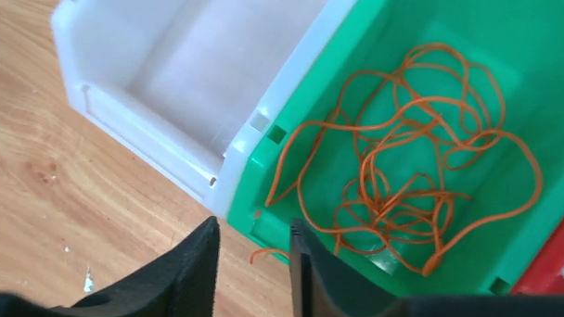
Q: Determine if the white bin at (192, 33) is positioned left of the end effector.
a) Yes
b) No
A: a
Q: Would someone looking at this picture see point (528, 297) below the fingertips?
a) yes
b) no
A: a
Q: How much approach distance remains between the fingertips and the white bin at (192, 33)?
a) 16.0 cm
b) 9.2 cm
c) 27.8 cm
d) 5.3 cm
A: a
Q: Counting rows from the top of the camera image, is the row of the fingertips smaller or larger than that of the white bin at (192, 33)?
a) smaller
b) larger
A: b
